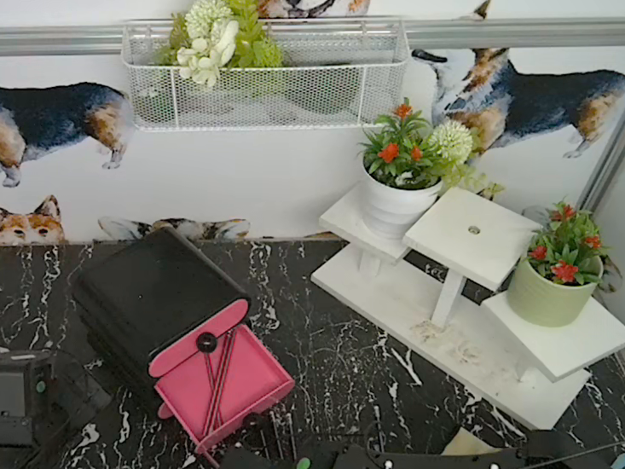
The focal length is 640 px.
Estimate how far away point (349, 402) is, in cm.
102.0
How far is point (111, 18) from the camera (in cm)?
90.8
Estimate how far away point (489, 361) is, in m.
1.043
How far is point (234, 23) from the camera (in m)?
0.797
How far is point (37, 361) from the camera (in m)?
0.631
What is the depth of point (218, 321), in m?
0.908
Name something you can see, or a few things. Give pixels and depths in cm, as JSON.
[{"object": "green fern white flowers", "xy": [210, 36], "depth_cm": 81.0}, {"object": "white pot red flowers", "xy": [406, 162], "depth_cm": 92.1}, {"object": "green pot red flowers", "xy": [554, 281], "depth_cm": 83.5}]
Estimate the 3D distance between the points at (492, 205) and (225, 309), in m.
0.436
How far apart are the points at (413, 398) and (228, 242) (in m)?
0.471
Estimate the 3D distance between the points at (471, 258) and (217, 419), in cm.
42.9
